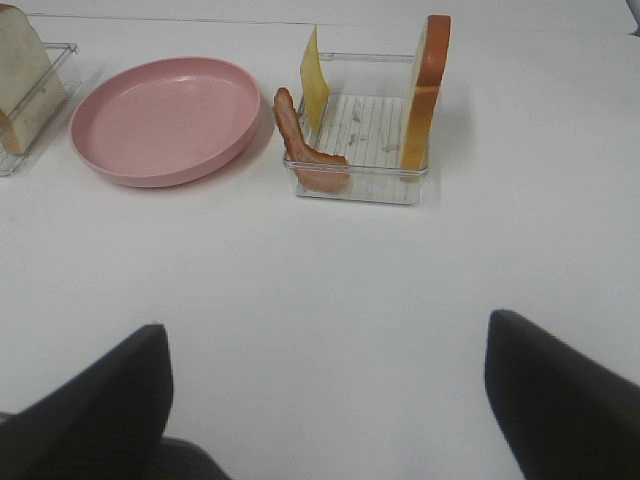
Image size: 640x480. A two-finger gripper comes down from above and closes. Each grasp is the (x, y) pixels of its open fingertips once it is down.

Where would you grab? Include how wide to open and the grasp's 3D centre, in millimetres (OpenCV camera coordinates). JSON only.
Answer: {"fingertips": [[204, 130], [276, 138]], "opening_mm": 82, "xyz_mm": [-87, -94, 545]}

